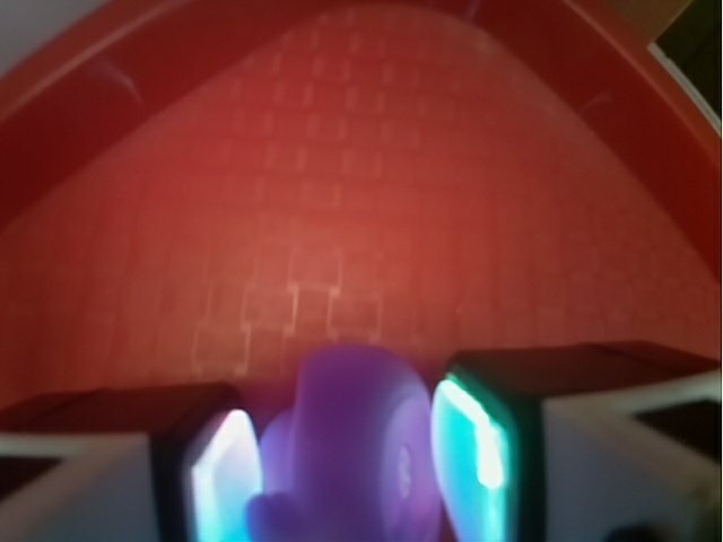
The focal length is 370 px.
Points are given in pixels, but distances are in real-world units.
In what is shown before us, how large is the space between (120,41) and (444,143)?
0.221 feet

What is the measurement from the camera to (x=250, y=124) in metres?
0.08

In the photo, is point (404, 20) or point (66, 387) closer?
point (66, 387)

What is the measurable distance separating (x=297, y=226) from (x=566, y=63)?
0.07m

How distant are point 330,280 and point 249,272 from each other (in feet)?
0.05

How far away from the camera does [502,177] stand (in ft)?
0.27

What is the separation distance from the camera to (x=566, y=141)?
84 millimetres

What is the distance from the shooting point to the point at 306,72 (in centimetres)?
8.1

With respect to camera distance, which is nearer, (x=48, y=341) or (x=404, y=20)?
(x=48, y=341)

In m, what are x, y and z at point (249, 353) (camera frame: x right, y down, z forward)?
(-0.017, 0.014, 0.069)

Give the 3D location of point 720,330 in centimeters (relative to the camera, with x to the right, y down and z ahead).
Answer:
(9.1, 1.3, 8.0)

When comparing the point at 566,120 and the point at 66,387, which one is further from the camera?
the point at 566,120

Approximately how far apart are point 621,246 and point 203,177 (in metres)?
0.09

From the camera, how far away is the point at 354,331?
0.235 ft

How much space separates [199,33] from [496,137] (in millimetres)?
67

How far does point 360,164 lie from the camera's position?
78 mm

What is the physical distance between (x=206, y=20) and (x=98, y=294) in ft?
0.19

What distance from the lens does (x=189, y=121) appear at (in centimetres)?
7.6

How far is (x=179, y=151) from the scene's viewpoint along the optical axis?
0.245 ft

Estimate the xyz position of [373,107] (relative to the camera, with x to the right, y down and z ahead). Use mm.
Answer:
(7, -37, 81)

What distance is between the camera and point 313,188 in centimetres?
7.6
